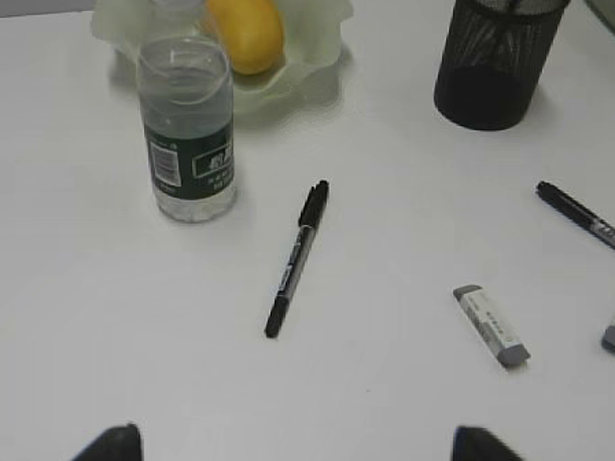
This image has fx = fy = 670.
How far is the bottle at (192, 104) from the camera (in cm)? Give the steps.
Real size ≈ 5.6 cm
Endpoints: (141, 106), (233, 104)
Apparent size = √((233 - 141)² + (106 - 104)²) = 92 px
Distance from the camera = focal length × real size / apparent size = 670 × 5.6 / 92 = 40.8 cm
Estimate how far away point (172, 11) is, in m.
0.367
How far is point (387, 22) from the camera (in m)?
0.648
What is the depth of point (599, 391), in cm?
40.4
